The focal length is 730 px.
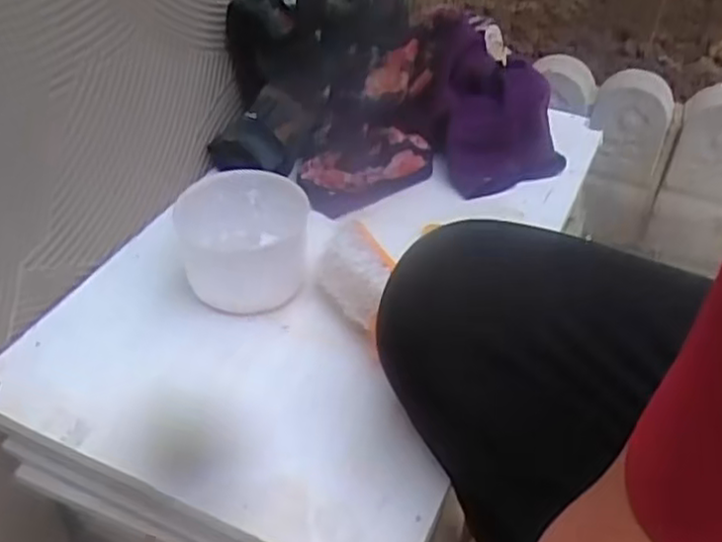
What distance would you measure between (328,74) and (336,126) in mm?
94

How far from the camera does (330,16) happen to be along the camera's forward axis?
2.389 ft

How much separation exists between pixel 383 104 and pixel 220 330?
0.333m

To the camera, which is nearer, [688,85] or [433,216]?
[433,216]

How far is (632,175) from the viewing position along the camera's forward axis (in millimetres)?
942

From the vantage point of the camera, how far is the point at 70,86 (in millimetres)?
607

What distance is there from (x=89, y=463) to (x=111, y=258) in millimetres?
200

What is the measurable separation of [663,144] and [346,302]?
1.754ft

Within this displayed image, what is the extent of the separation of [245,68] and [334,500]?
47.9 cm

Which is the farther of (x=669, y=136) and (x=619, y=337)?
(x=669, y=136)

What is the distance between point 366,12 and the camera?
2.418 ft

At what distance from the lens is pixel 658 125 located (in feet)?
2.906

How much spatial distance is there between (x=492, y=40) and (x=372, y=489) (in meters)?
0.447

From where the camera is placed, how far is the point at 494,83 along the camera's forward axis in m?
0.728

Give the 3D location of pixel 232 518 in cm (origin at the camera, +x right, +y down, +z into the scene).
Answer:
(-8.1, 15.7, 46.5)

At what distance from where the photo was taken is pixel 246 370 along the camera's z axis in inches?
21.54

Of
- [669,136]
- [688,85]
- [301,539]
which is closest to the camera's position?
[301,539]

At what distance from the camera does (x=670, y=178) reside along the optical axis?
945mm

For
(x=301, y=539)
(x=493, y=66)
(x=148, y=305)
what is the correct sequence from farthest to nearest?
1. (x=493, y=66)
2. (x=148, y=305)
3. (x=301, y=539)

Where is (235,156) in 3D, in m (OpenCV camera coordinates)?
(-0.122, -0.112, 0.718)

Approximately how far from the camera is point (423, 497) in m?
0.478

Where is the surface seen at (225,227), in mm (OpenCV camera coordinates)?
(-123, -39, 664)

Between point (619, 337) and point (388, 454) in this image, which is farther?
point (388, 454)
